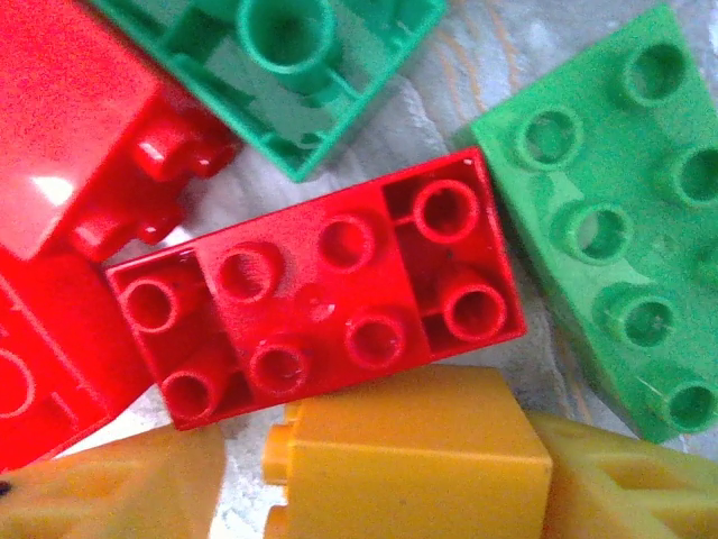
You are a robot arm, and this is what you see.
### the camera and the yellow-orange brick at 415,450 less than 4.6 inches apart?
yes

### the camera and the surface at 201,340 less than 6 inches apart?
yes

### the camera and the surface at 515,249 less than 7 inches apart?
yes

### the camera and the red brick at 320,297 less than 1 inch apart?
no

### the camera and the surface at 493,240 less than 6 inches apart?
yes

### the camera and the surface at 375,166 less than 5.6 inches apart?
yes

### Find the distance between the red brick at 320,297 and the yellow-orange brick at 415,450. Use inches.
about 1.1 inches

